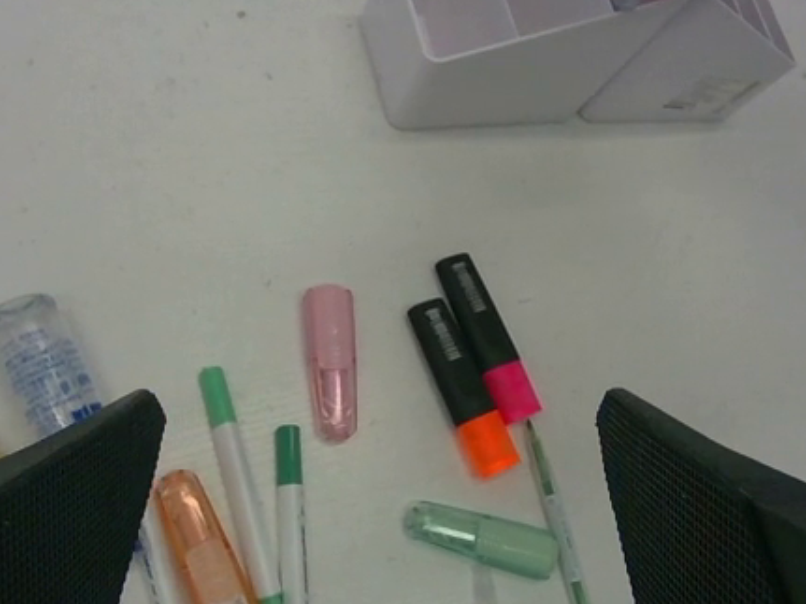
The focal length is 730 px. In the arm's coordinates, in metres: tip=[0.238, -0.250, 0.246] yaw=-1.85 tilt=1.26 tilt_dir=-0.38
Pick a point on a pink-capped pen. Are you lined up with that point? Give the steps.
Pink-capped pen: pixel (328, 305)
Spot straight below the gripper: (239, 556)
Error right in the image ≈ 0.034 m
Error up in the image ≈ 0.131 m
Image right, in the arm's axes = (cos(yaw), sin(yaw)) = (cos(-1.85), sin(-1.85)) = (-0.276, -0.961)
Image up, in the arm's axes = (-sin(yaw), cos(yaw)) = (0.961, -0.276)
Move = error right × image right + error up × image up = 0.034 × (-0.276, -0.961) + 0.131 × (0.961, -0.276) = (0.117, -0.069) m
Target = tip + move = (0.238, -0.250) + (0.117, -0.069) = (0.355, -0.319) m
Distance to move = √(0.117² + (-0.069)²) = 0.136 m
Lined up (within 0.02 m)? 0.136 ≥ 0.02, so no
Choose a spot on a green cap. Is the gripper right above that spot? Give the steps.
Green cap: pixel (215, 393)
Spot straight below the gripper: (239, 556)
Error right in the image ≈ -0.019 m
Error up in the image ≈ 0.079 m
Image right, in the arm's axes = (cos(yaw), sin(yaw)) = (cos(-1.85), sin(-1.85)) = (-0.276, -0.961)
Image up, in the arm's axes = (-sin(yaw), cos(yaw)) = (0.961, -0.276)
Move = error right × image right + error up × image up = -0.019 × (-0.276, -0.961) + 0.079 × (0.961, -0.276) = (0.081, -0.004) m
Target = tip + move = (0.238, -0.250) + (0.081, -0.004) = (0.319, -0.254) m
Distance to move = √(0.081² + (-0.004)²) = 0.081 m
Lined up (within 0.02 m)? 0.081 ≥ 0.02, so no
